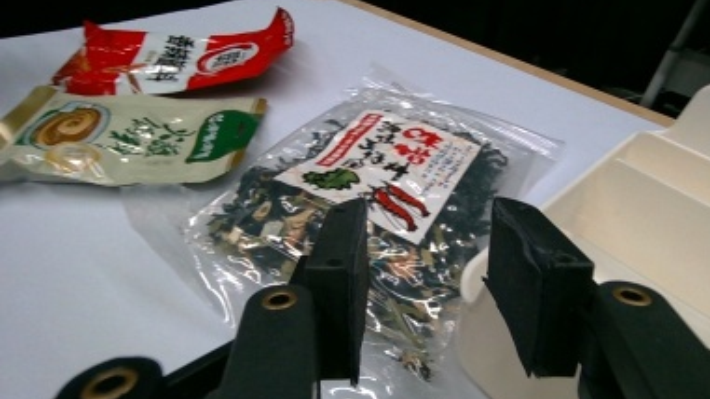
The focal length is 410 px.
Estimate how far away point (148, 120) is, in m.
0.321
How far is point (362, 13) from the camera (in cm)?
58.1
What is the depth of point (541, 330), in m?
0.073
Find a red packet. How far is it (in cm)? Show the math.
Location: (127, 62)
Endpoints: (68, 61), (291, 46)
Size in pixels = √((291 − 68)² + (61 − 46)²) = 224 px
Actual size ≈ 19.9 cm
Depth = focal length × actual size ÷ size in pixels = 410 × 19.9 ÷ 224 = 36.4 cm
